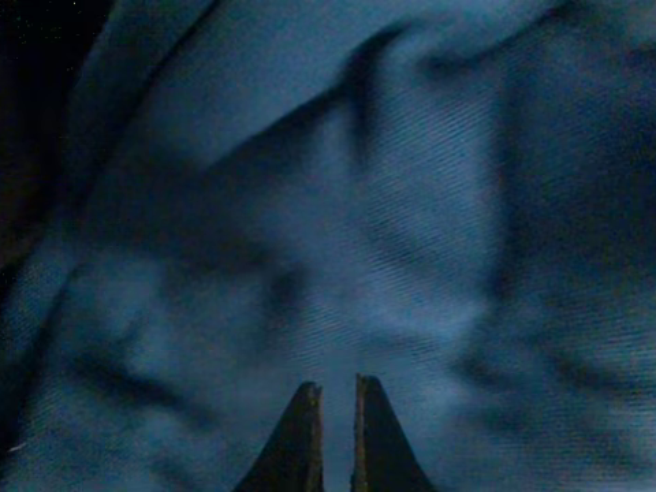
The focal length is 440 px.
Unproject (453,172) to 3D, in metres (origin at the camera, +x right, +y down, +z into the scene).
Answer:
(0.029, -0.017, 0.102)

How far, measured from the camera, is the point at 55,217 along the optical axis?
0.404ft

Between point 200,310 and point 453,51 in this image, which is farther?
point 200,310

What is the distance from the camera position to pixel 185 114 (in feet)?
0.356

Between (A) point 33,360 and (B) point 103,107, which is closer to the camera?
(B) point 103,107

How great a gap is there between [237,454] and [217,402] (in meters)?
0.017

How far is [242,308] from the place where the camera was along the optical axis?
123mm

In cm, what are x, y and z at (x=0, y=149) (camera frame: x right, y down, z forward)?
(-8.8, -2.6, 11.6)

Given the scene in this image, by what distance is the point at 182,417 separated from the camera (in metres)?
0.137

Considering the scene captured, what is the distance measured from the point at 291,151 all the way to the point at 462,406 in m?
0.081

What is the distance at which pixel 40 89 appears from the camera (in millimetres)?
116

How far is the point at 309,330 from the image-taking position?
0.118 metres

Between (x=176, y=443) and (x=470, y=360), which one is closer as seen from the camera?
(x=470, y=360)

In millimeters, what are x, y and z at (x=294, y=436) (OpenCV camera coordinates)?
(-5, 30, 70)

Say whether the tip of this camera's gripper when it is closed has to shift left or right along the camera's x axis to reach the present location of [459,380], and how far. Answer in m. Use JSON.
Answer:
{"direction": "right", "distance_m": 0.037}

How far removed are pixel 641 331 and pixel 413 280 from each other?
0.048m

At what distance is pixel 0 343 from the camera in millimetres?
129

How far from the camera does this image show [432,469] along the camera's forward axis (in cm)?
12.2

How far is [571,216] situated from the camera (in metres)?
0.095

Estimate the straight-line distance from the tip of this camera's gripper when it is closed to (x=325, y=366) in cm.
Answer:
2.5

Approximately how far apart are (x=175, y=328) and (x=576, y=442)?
0.358 ft

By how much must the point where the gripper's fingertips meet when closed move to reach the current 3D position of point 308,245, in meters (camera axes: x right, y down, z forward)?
(-0.003, -0.035, 0.019)

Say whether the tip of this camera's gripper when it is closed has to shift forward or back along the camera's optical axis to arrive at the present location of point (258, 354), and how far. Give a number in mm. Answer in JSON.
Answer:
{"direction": "forward", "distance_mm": 28}

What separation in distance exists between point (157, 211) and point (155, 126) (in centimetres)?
2.3

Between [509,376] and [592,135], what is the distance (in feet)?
0.196
